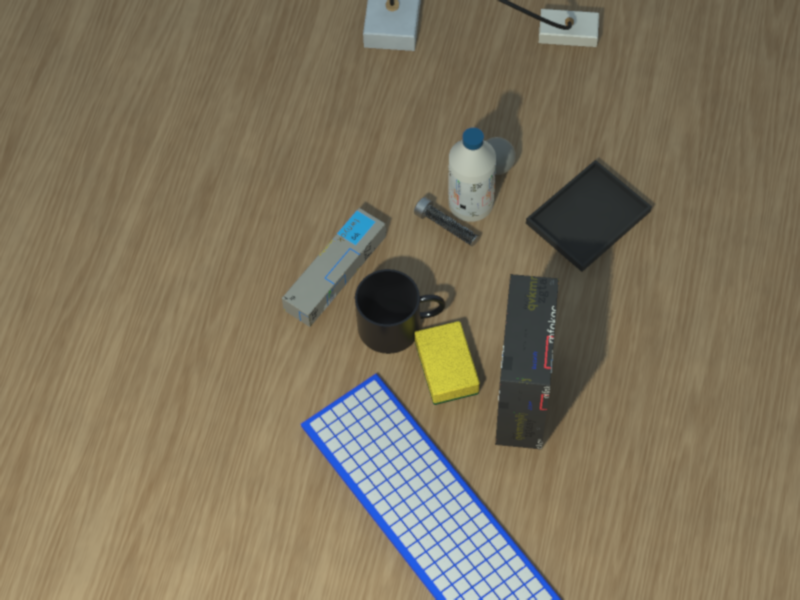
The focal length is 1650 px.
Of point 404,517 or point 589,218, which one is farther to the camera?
point 589,218

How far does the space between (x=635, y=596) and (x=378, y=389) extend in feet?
1.484

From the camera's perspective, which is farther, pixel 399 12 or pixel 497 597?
pixel 399 12

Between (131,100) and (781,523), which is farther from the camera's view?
(131,100)

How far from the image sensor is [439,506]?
222.9 cm

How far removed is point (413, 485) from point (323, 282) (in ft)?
1.086

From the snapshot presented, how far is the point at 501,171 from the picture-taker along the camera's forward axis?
8.094ft

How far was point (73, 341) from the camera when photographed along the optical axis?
93.64 inches

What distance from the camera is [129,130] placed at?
255.1cm

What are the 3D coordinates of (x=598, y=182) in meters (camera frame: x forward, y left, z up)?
(2.484, -0.298, 0.177)

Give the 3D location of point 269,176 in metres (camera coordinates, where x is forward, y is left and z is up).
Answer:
(2.505, 0.198, 0.187)

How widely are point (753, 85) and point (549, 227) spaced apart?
16.32 inches

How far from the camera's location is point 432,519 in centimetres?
222.0

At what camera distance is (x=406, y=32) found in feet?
8.469

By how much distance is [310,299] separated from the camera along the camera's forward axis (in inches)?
92.88

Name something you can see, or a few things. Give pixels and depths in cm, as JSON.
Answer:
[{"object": "box", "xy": [334, 267], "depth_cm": 238.3}, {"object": "keyboard", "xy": [421, 499], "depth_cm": 223.6}]

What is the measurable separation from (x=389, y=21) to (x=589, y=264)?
0.515 m

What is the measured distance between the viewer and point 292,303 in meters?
2.357
